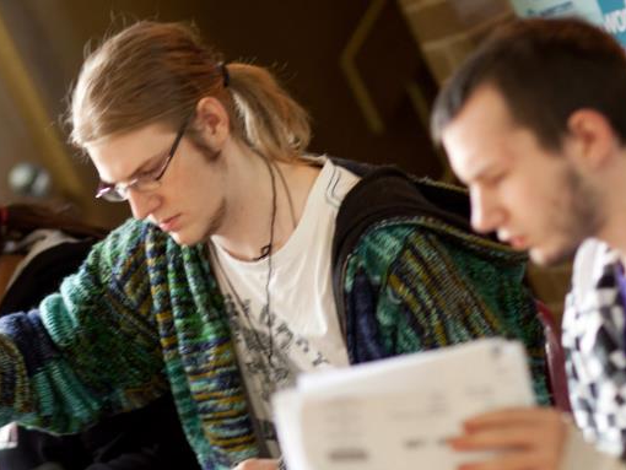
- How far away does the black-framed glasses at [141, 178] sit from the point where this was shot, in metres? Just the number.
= 2.15
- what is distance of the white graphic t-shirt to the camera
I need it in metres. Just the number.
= 2.18
